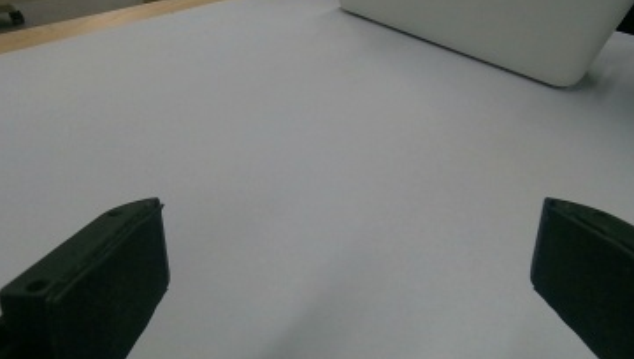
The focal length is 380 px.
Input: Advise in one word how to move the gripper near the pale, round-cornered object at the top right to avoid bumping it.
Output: Slowly
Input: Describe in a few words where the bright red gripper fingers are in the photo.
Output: Lower corners, but they're black, not red.
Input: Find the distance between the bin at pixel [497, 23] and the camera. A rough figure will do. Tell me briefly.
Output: Roughly 0.35m.
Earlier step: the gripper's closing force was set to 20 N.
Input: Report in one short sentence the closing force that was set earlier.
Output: The closing force was set to 20 N.
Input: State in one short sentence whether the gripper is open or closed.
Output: The gripper is open.
